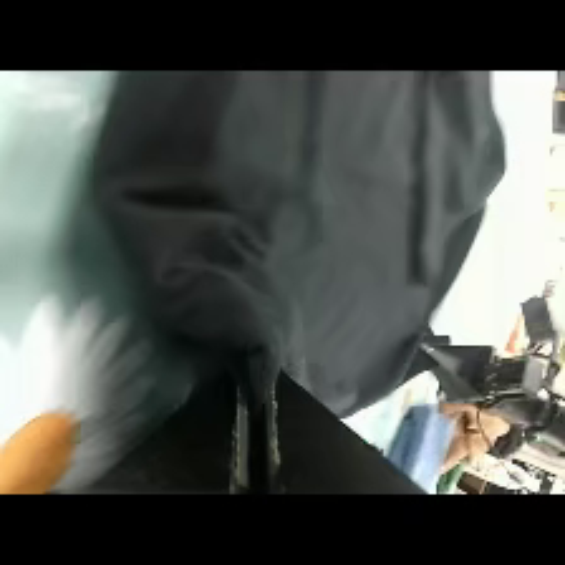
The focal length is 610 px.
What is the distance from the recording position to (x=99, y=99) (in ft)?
0.64

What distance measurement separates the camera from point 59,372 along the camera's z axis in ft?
0.72

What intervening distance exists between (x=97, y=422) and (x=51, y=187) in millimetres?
105

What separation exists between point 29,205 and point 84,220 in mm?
24

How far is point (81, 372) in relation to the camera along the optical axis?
231 mm

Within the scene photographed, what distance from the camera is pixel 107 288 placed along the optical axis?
0.745ft

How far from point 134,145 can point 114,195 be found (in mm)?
19

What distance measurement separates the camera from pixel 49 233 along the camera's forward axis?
195mm

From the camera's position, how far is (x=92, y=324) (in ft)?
0.74

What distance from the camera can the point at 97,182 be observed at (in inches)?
8.07

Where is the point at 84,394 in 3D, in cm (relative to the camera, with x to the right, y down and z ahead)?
(-7.0, 4.0, 23.7)

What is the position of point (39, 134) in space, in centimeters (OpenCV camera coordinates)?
(-6.6, -4.7, 17.9)

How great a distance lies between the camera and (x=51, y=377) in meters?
0.22

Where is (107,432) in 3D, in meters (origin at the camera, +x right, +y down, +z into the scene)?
(-0.066, 0.059, 0.256)

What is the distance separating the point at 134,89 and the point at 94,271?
65 mm

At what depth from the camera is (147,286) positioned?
246 millimetres

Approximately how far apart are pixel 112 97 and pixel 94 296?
2.79 inches

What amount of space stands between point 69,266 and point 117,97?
2.32 inches
